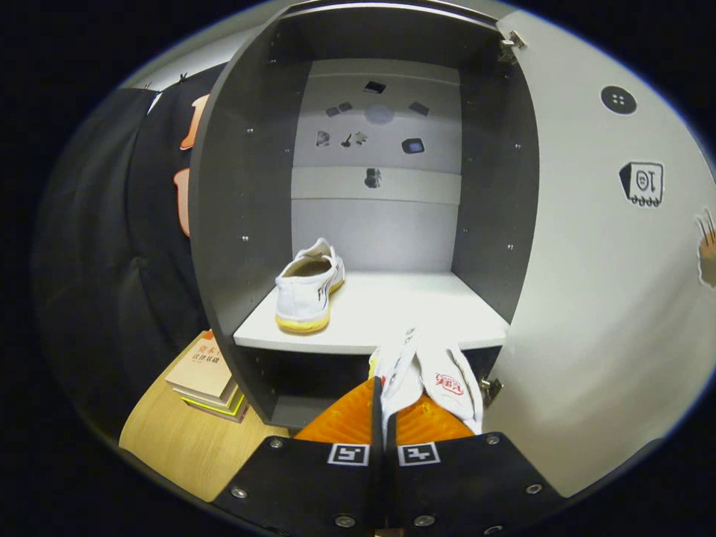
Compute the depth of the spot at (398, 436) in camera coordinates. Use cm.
Looks like 7.6 centimeters.

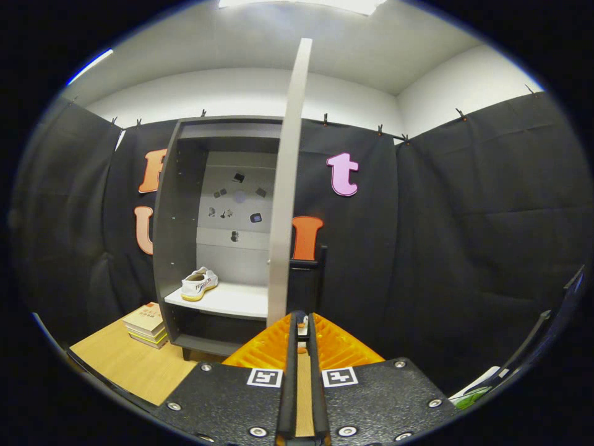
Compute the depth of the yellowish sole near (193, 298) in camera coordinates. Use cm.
Looks like 49.0 centimeters.

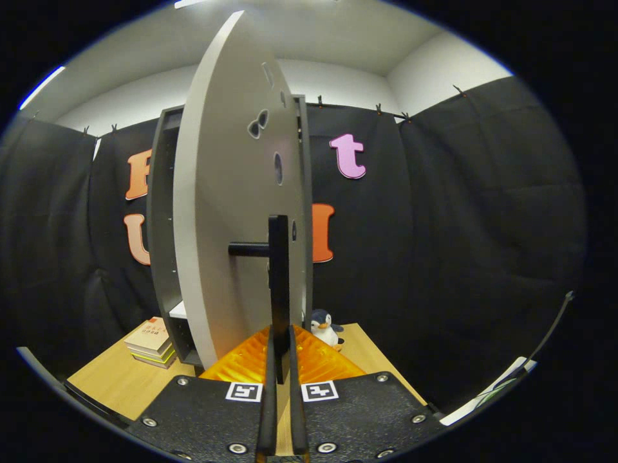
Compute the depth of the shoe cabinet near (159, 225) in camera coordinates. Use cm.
Looks like 42.1 centimeters.

